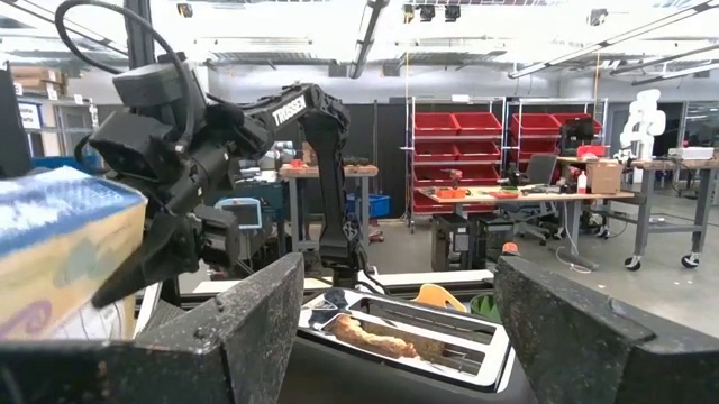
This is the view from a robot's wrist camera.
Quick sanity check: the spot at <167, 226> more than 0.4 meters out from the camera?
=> no
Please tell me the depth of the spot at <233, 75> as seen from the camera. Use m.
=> 4.37 meters
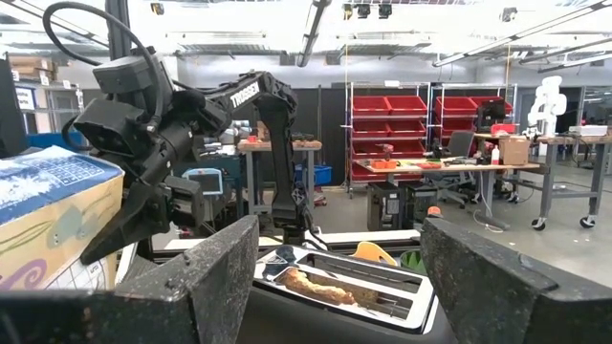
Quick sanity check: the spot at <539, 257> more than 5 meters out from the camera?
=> no
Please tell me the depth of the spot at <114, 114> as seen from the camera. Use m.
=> 0.28 meters
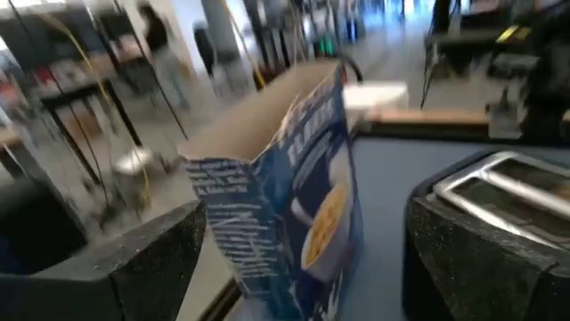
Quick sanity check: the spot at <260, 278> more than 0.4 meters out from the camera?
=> no
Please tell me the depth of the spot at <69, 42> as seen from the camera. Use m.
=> 2.14 meters
